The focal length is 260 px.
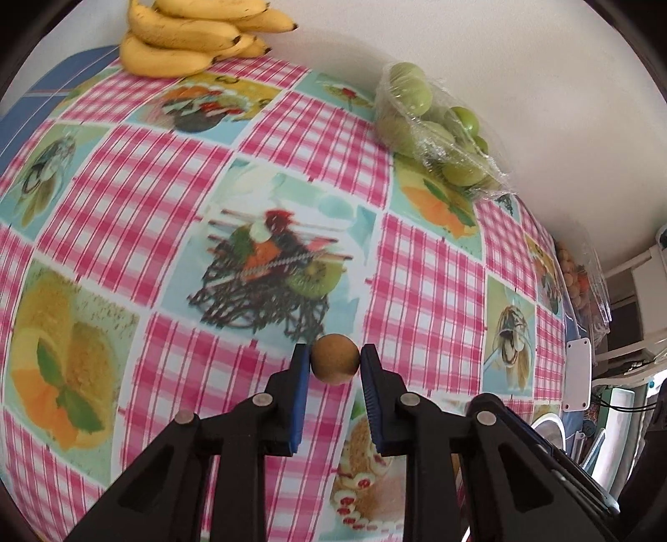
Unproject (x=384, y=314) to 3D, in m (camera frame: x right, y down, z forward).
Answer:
(0.036, 0.019, 0.170)

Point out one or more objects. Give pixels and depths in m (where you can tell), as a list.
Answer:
- tablecloth [138, 217]: 0.125 m
- bananas [187, 37]
- small round brown fruit [334, 358]: 0.116 m

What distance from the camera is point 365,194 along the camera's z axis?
19.3cm

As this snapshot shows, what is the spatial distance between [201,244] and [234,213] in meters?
0.030

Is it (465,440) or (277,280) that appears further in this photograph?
(277,280)

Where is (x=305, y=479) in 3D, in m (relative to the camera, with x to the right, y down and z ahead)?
(-0.016, 0.113, 0.118)

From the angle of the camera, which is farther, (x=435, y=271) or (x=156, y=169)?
(x=435, y=271)

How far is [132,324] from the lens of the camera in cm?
11.0

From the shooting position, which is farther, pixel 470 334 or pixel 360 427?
pixel 470 334

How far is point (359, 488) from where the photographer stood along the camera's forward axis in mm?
126

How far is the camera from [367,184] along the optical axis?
19.7 cm

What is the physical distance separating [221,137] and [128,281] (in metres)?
0.128

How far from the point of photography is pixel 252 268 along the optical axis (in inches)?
5.75

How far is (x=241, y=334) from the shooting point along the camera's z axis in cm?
13.3

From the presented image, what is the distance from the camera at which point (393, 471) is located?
5.39 inches

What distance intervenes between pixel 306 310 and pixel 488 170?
23.3cm

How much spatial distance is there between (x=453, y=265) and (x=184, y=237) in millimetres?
212

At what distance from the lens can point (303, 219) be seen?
16.7 cm
